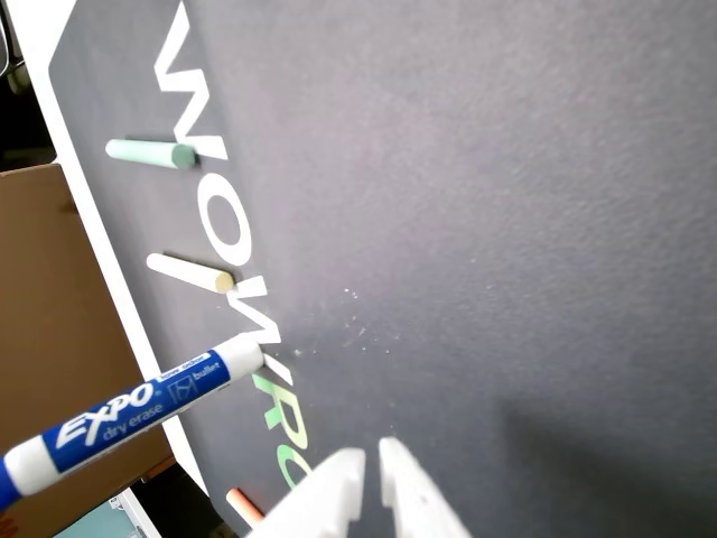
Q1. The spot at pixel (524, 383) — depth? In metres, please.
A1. 0.087

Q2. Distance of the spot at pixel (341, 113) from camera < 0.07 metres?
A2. No.

